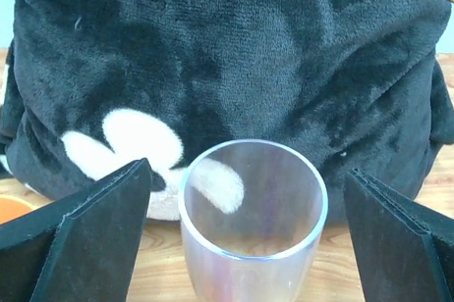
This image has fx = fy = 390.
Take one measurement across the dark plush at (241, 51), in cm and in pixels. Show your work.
Physical span ≈ 30.0 cm
Edge pixels: (10, 48), (434, 55)
Span in the image = √((434 - 10)² + (55 - 48)²) = 424 px
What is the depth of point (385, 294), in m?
0.104
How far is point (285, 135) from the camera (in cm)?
23.6
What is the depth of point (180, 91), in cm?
21.9
